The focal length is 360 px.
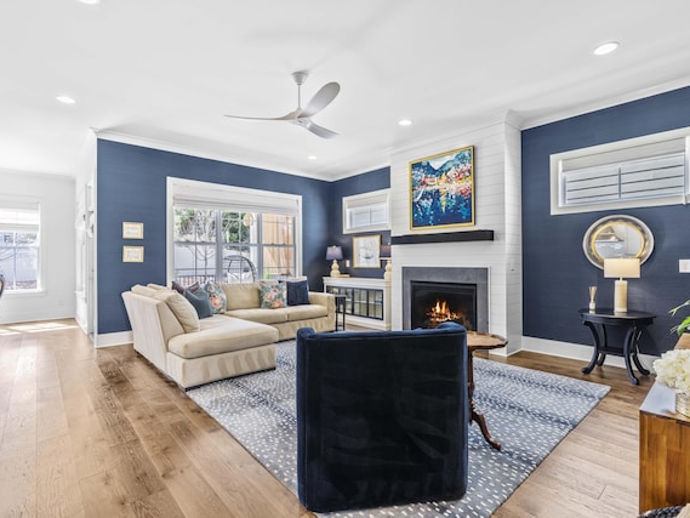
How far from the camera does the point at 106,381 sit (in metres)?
3.52

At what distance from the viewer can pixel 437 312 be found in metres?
5.08

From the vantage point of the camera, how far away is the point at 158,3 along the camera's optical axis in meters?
2.43

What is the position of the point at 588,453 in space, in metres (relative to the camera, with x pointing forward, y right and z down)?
(2.19, 1.46, 1.17)

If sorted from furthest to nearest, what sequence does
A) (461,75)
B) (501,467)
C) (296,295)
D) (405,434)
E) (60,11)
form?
(296,295)
(461,75)
(60,11)
(501,467)
(405,434)

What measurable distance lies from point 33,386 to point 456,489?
12.5 feet

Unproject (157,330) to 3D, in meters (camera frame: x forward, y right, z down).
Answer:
(3.57, -1.84, 0.70)

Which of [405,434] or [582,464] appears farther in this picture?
[582,464]

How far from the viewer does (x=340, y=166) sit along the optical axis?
6723 mm

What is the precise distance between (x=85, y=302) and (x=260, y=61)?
5.11m

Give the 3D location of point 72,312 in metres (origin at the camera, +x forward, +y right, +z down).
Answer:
(7.45, -5.57, 1.09)

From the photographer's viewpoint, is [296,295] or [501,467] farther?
[296,295]

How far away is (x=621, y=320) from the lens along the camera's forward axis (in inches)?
131

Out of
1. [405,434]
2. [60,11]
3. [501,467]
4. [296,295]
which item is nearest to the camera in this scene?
[405,434]

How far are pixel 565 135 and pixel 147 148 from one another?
215 inches

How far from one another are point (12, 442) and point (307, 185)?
18.4 ft

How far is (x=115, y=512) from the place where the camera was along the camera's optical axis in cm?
168

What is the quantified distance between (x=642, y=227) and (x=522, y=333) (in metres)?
1.73

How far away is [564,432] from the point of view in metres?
2.43

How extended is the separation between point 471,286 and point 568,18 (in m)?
2.92

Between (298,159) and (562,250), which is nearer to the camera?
(562,250)

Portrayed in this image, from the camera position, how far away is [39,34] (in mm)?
2762

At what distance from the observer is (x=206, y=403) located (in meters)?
2.96
